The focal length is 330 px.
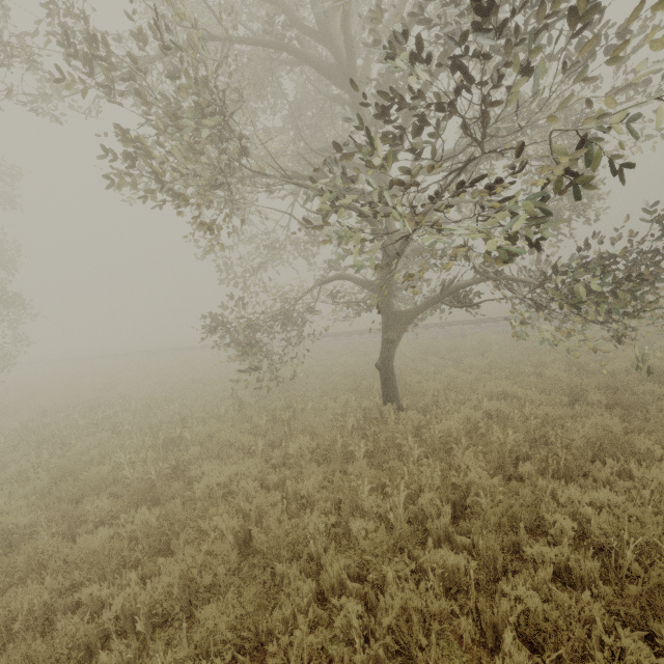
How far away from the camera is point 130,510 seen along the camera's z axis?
5625mm

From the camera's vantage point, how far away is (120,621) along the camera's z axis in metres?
3.80

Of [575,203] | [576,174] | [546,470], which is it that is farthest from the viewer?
[575,203]

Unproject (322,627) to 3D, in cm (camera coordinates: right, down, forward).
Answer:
(-10, 301, 339)

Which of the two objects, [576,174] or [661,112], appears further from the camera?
[576,174]

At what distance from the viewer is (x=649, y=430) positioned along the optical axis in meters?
5.59

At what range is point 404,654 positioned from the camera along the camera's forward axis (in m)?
3.21

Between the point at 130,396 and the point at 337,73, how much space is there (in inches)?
541

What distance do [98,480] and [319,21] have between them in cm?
1146

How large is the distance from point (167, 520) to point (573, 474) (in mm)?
6415

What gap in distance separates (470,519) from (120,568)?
496 centimetres

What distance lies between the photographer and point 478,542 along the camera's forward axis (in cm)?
412

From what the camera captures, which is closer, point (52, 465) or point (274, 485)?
point (274, 485)

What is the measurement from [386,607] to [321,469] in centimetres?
301

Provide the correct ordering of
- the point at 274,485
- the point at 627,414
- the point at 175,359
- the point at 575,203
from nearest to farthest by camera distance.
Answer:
the point at 274,485
the point at 627,414
the point at 575,203
the point at 175,359

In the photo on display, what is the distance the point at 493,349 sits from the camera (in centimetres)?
1515

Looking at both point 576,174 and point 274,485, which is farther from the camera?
point 274,485

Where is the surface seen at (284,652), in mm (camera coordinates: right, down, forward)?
(-478, 3244, 3365)

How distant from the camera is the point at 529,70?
3.16 m

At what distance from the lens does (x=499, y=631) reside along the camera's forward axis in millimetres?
3162

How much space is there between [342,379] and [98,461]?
8047 millimetres

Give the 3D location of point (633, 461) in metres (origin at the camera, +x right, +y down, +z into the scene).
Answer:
(4.82, 2.07, 5.31)
